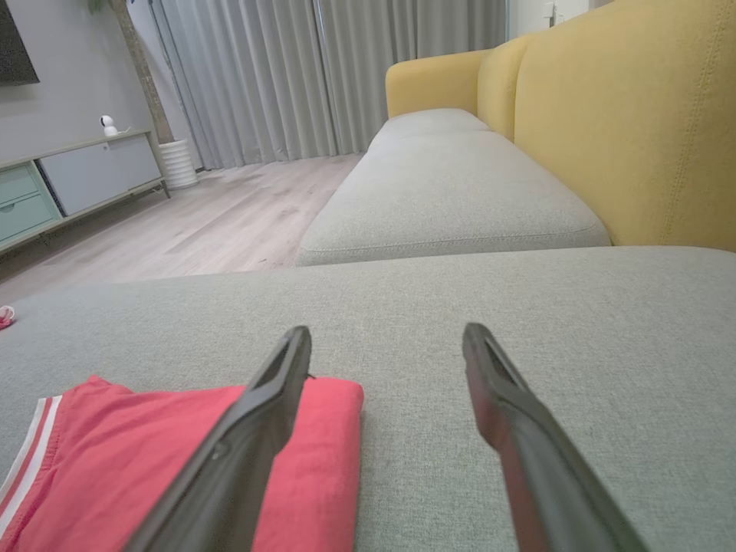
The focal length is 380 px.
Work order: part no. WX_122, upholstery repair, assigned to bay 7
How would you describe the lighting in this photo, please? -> Soft, even indoor light
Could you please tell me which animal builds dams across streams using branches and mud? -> Beavers build dams from branches and mud.
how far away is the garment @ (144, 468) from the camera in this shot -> By my estimate, the garment @ (144, 468) is 0.195 m from the camera.
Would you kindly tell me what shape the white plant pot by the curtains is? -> The pot is roughly cylindrical.
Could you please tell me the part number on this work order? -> The part number is WX_122.
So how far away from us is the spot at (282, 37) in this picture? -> Seen from the camera, the spot at (282, 37) lies at a depth of 3.458 m.
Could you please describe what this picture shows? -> A two-fingered gripper is held over folded fabric on a padded seat in a living room, with curtains and a low cabinet in the background.
